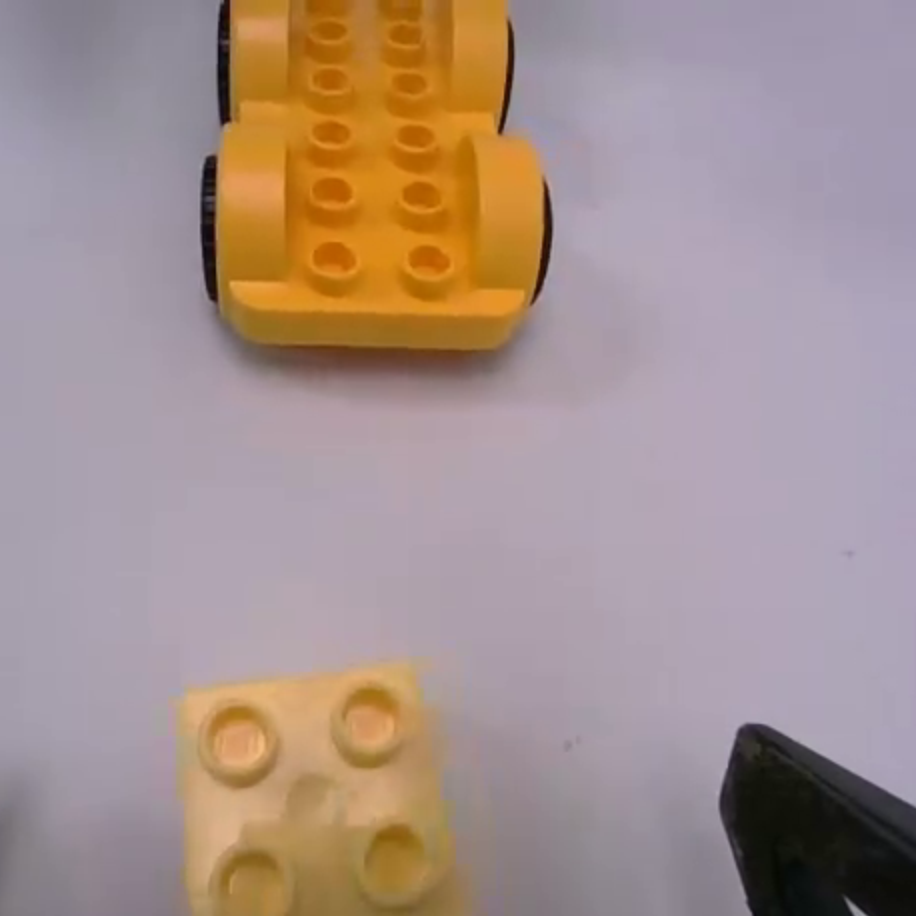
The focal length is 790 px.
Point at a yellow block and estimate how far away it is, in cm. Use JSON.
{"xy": [319, 851], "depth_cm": 9.0}
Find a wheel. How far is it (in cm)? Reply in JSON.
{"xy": [209, 165], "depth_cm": 13.4}
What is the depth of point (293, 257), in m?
0.133
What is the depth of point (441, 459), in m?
0.141
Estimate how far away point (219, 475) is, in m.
0.137
